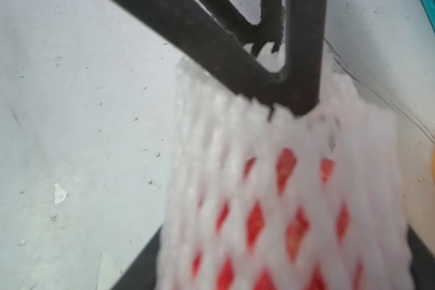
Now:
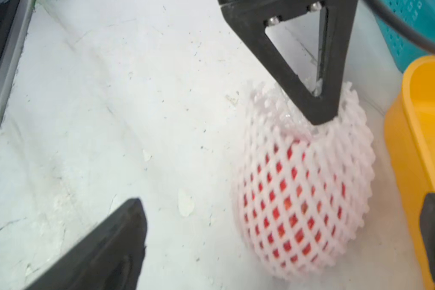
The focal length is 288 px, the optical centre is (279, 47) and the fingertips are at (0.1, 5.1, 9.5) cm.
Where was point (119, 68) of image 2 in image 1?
[43, 51]
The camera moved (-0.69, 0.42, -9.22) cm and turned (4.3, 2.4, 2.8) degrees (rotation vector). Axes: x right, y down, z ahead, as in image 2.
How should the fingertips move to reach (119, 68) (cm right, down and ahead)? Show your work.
In image 1: (43, 51)
Lens distortion: small
With the camera's turn undone = (43, 51) rotated by (-4.3, -2.4, -2.8) degrees = (22, 86)
Shift in x = 22 - 119 = -97 px
Pixels from centre = 22 - 279 = -257 px
Depth = (focal length * move right - pixels from centre * move ahead) / shift = (288 * (-0.69) - (-257) * (-9.22)) / (-97) = (-198.72 - 2369.54) / (-97) = -2568.26 / (-97) = 26.5 cm
Right of the camera ~ -14.8 cm
Down from the camera ~ 1.8 cm
Offset = (right, down, depth) - fingertips = (-14.8, 1.8, 26.5) - (0.1, 5.1, 9.5) = (-14.9, -3.3, 17.0) cm
Would closing now pinch that exact spot? no
